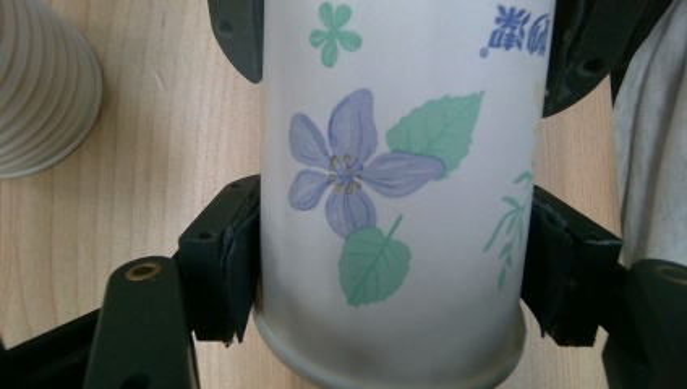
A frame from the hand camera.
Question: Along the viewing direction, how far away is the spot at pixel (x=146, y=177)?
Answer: 143 millimetres

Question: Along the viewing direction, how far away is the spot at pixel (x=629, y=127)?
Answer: 172 millimetres

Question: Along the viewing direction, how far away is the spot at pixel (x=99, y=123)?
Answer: 144 millimetres

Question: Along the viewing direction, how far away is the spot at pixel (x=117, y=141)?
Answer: 144 millimetres

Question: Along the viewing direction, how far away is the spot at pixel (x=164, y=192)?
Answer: 143 millimetres

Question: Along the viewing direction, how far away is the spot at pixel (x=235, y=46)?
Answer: 67 millimetres

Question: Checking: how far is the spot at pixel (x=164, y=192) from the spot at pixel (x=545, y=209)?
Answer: 135 millimetres

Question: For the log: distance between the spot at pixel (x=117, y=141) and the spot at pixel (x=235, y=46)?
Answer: 106 millimetres

